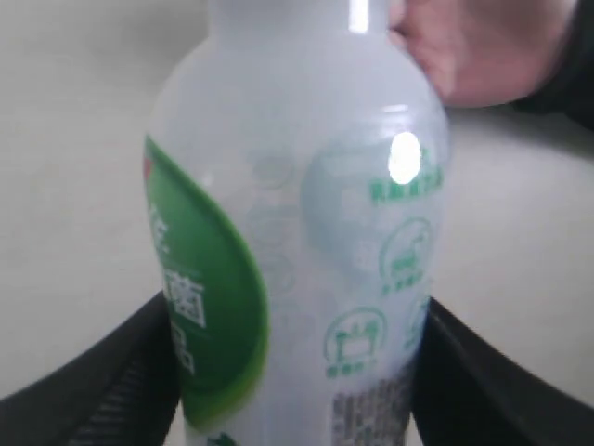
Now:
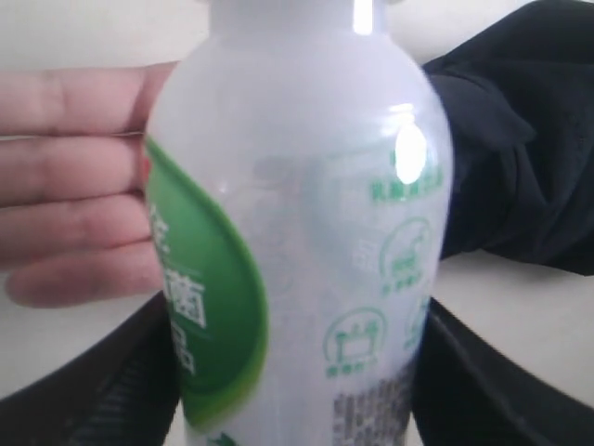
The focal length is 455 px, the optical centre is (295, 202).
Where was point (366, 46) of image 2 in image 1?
moved
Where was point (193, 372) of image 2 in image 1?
on the gripper
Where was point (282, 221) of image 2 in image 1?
moved
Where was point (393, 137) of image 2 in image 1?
moved
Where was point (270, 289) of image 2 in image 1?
moved
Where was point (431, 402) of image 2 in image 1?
on the gripper
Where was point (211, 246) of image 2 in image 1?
moved
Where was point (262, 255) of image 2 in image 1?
moved
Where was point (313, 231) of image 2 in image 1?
moved
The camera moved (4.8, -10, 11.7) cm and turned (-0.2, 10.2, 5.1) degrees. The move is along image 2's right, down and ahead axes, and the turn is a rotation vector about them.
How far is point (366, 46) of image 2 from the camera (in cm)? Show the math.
In image 1: it moved, so can't triangulate
Estimated depth ≈ 7.8 cm
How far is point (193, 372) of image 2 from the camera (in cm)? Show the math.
In image 1: it moves with the camera, so can't triangulate
Estimated depth ≈ 8.9 cm
